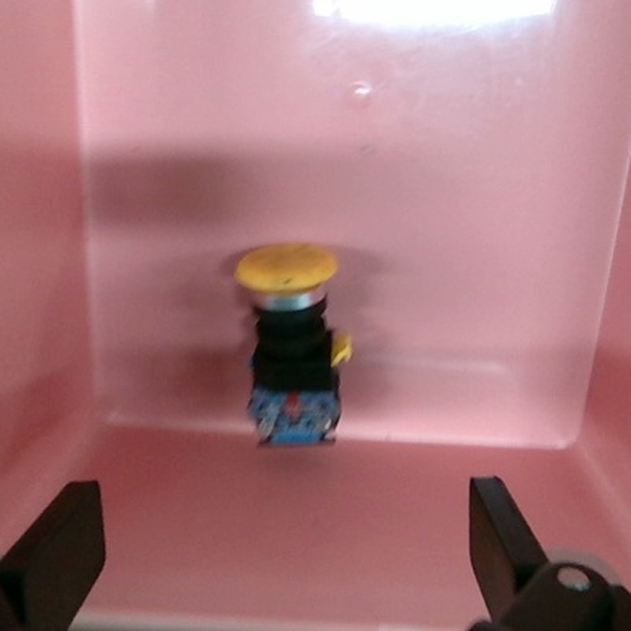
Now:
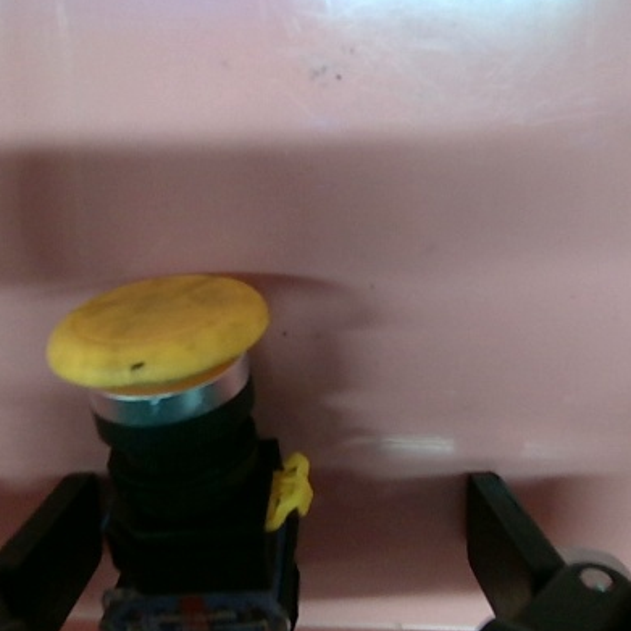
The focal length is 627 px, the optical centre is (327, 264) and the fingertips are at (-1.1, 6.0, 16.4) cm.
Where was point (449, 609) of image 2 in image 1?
[415, 429]
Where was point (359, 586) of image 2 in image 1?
[368, 412]
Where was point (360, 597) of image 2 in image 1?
[368, 419]
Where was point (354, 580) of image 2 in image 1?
[366, 408]
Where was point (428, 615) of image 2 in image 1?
[403, 432]
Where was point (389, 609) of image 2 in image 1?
[383, 427]
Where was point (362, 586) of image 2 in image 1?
[369, 412]
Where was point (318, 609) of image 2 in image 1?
[346, 423]
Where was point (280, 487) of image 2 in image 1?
[337, 346]
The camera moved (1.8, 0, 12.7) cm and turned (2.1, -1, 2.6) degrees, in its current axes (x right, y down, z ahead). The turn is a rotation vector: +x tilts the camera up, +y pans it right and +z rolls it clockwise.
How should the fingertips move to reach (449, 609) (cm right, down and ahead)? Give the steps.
Match in image 1: (415, 429)
Lens distortion: small
With the camera's turn undone = (415, 429) rotated by (-2.1, 1, -2.6) degrees = (435, 450)
Parallax in y = 450 - 609 = -159 px
Pixels from centre = 450 - 264 = 186 px
Depth = (focal length * move down - pixels from centre * move ahead) / parallax = (627 * 0 - 186 * 12.7) / (-159) = (0 - 2362.2) / (-159) = -2362.2 / (-159) = 14.9 cm
Right of the camera = (x - centre x) * depth / focal length = (449 - 327) * 14.9 / 627 = 2.9 cm
Down from the camera = (y - centre y) * depth / focal length = (609 - 264) * 14.9 / 627 = 8.2 cm
Offset = (right, down, depth) - fingertips = (2.9, 8.2, 14.9) - (-1.1, 6.0, 16.4) = (4.0, 2.2, -1.5) cm
Between the fingers? no
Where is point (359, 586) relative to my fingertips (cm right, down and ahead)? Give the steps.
Match in image 1: (368, 412)
Lens distortion: small
With the camera's turn undone = (368, 412) rotated by (-2.1, 1, -2.6) degrees = (387, 434)
Parallax in y = 434 - 586 = -152 px
Pixels from centre = 434 - 264 = 170 px
Depth = (focal length * move down - pixels from centre * move ahead) / parallax = (627 * 0 - 170 * 12.7) / (-152) = (0 - 2159) / (-152) = -2159 / (-152) = 14.2 cm
Right of the camera = (x - centre x) * depth / focal length = (359 - 327) * 14.2 / 627 = 0.7 cm
Down from the camera = (y - centre y) * depth / focal length = (586 - 264) * 14.2 / 627 = 7.3 cm
Offset = (right, down, depth) - fingertips = (0.7, 7.3, 14.2) - (-1.1, 6.0, 16.4) = (1.8, 1.3, -2.2) cm
Between the fingers? maybe
